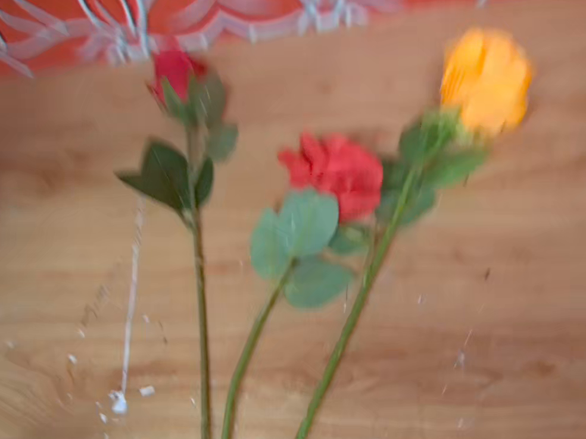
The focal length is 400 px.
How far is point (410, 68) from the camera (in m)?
0.37
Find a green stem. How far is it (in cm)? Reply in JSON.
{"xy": [412, 176], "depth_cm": 31.3}
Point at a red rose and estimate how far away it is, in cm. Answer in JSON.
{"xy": [332, 164], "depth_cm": 28.3}
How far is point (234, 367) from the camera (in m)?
0.28
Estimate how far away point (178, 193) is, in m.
0.35
